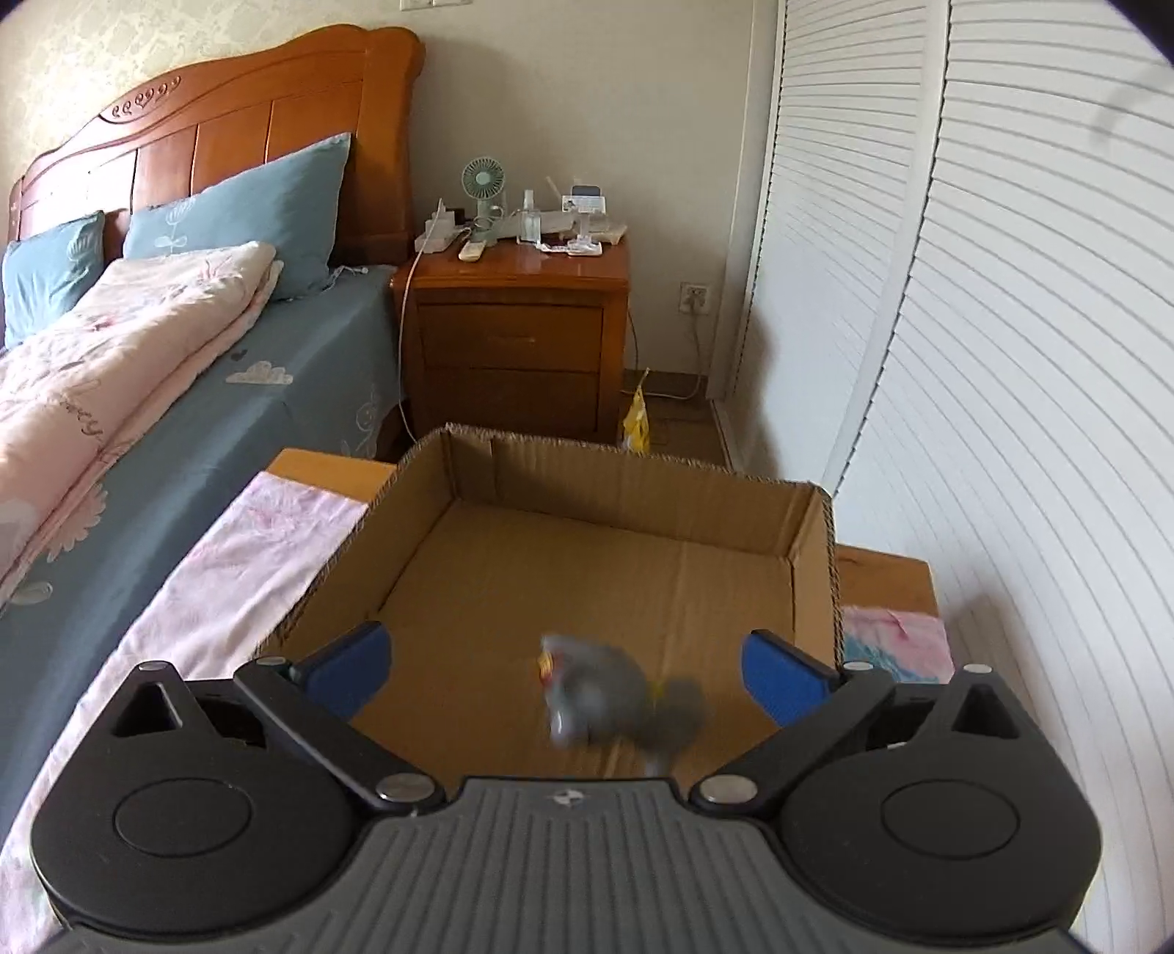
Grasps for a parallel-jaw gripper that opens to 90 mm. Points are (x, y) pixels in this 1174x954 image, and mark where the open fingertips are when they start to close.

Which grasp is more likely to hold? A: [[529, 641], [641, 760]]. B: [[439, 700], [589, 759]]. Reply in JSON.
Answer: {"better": "A", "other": "slips"}

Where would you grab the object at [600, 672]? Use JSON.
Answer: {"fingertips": [[575, 629], [624, 767]]}

